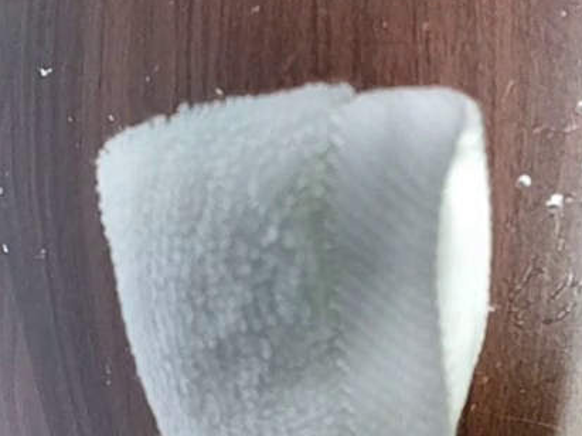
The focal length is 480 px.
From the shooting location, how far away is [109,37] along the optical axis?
0.424 ft

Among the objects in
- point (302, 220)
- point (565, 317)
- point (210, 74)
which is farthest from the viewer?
point (210, 74)

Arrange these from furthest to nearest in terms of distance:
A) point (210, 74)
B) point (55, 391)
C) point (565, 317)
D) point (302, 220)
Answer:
1. point (55, 391)
2. point (210, 74)
3. point (565, 317)
4. point (302, 220)

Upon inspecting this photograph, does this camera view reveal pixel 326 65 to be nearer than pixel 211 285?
No

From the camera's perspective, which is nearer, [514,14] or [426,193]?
[426,193]

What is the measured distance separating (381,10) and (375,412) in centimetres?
8.2

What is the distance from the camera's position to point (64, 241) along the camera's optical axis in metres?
0.142

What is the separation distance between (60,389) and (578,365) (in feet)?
0.527

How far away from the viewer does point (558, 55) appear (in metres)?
0.081

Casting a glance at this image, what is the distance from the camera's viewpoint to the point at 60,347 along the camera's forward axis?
14.7cm

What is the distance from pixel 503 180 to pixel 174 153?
6.6cm

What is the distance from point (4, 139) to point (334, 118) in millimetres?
157

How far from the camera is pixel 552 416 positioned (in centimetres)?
8.4

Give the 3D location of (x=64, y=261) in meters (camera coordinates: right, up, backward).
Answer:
(-0.073, -0.013, -0.142)

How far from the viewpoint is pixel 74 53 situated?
0.448 ft

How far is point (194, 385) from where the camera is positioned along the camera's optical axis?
5.1cm

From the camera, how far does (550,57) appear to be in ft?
0.267

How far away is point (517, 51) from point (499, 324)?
2.20 inches

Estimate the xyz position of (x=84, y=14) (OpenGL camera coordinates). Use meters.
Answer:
(-0.067, 0.065, -0.134)

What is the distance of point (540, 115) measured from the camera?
8.3cm

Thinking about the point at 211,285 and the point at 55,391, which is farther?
the point at 55,391

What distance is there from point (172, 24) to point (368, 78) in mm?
58

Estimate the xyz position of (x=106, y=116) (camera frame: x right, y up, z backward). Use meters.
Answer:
(-0.054, 0.030, -0.130)
